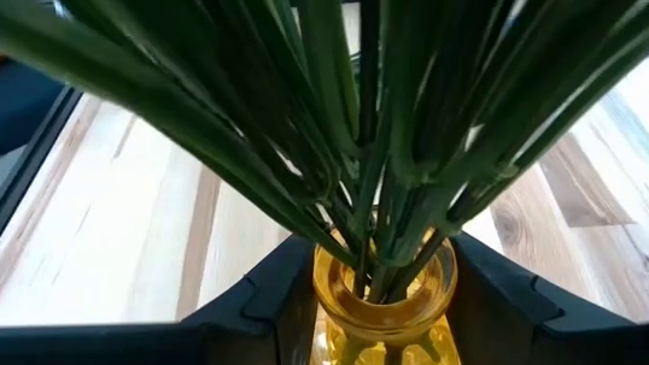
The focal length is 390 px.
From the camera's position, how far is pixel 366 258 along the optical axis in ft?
0.27

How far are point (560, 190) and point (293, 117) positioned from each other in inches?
8.93

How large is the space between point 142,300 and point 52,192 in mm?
115

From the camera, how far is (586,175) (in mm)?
236

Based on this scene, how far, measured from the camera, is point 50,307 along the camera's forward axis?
0.22m

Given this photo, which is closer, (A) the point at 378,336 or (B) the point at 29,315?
(A) the point at 378,336

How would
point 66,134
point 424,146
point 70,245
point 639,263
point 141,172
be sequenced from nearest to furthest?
point 424,146, point 639,263, point 70,245, point 141,172, point 66,134

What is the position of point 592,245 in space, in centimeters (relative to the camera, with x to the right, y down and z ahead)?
(15.0, 3.5, 20.9)

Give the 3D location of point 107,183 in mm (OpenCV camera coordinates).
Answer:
(-147, 1, 269)

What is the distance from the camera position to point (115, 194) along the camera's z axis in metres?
0.26

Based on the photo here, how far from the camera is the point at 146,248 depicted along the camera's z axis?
0.776 ft

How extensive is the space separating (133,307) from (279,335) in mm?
181

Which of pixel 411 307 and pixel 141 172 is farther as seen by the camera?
pixel 141 172

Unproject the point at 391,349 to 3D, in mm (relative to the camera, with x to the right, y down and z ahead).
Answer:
(16, 39, 90)

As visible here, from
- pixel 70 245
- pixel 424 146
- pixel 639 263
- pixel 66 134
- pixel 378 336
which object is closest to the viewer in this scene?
pixel 424 146

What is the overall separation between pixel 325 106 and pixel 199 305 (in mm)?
185

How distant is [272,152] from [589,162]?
0.825 ft

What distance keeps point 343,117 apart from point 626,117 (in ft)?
0.95

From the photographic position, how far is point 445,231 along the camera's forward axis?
0.239ft

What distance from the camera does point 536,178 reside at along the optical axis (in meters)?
0.24

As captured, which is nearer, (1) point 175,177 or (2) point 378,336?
(2) point 378,336

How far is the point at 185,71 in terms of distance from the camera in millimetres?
53

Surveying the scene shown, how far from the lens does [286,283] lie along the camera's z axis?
0.239ft
